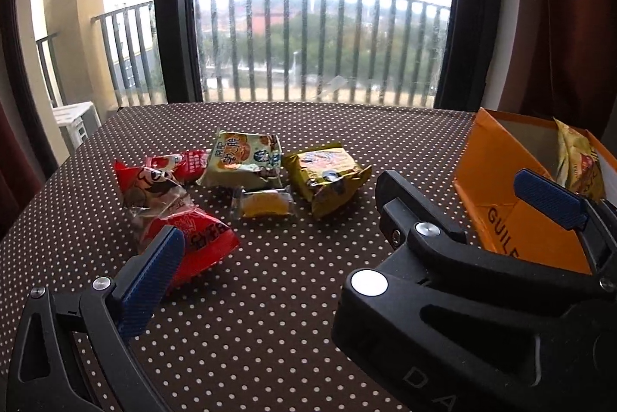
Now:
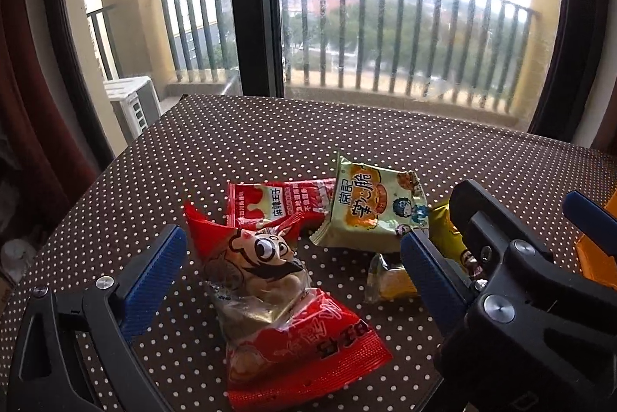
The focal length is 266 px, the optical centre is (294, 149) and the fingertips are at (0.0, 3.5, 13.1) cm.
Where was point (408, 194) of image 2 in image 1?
[267, 148]
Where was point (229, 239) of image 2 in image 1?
[137, 173]
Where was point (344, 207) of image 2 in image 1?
[217, 158]
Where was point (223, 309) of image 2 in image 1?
[134, 220]
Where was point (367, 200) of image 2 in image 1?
[235, 153]
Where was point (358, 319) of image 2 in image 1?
[218, 221]
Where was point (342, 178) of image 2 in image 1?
[218, 141]
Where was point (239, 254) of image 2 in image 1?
[142, 181]
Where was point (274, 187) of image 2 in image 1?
[176, 156]
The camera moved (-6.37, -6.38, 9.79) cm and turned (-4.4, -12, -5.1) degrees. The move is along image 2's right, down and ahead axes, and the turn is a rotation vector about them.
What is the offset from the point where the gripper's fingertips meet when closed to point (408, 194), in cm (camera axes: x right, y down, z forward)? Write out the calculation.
In image 1: (267, 148)
Lens distortion: too large to triangulate
Depth by eye ≈ 21.4 cm
Right of the camera ≈ 9.9 cm
Down from the camera ≈ 3.8 cm
Offset = (right, down, depth) − fingertips = (9.9, 3.8, 21.4) − (0.0, 3.5, 13.1) = (9.9, 0.3, 8.3) cm
If I closed now, would that point be between the fingertips? no
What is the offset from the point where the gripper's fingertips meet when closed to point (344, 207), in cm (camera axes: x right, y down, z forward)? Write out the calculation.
In image 1: (217, 158)
Lens distortion: small
Corrected for the turn = (217, 158) rotated by (4.4, 12, 5.1) degrees = (275, 133)
Disparity in y = 133 − 207 = -74 px
Pixels from centre = 133 − 149 = -16 px
Depth = (focal length × move down − pixels from centre × move ahead) ÷ disparity = (266 × (-6.38) − (-16) × 9.79) ÷ (-74) = (-1697.08 − (-156.64)) ÷ (-74) = -1540.44 ÷ (-74) = 20.8 cm
Right of the camera = (x − centre x) × depth ÷ focal length = (344 − 294) × 20.8 ÷ 266 = 3.9 cm
Down from the camera = (y − centre y) × depth ÷ focal length = (207 − 149) × 20.8 ÷ 266 = 4.5 cm
Offset = (right, down, depth) − fingertips = (3.9, 4.5, 20.8) − (0.0, 3.5, 13.1) = (3.9, 1.0, 7.7) cm
If I closed now, would that point be between the fingertips? no
